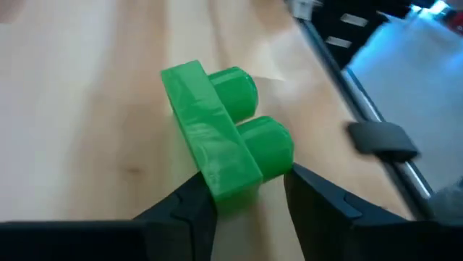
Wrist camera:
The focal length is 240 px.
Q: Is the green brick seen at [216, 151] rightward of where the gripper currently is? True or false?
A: false
